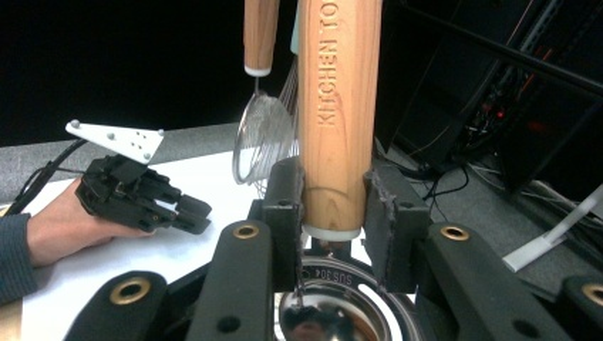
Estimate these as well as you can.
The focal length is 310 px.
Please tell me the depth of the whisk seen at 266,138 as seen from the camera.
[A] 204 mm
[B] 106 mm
[A] 204 mm
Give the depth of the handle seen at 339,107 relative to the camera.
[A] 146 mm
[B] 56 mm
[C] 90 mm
[C] 90 mm
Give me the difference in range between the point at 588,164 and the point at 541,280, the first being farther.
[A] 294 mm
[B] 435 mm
[A] 294 mm
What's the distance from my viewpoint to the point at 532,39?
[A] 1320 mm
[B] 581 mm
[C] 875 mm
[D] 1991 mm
[A] 1320 mm
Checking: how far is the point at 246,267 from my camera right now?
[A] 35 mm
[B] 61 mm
[B] 61 mm
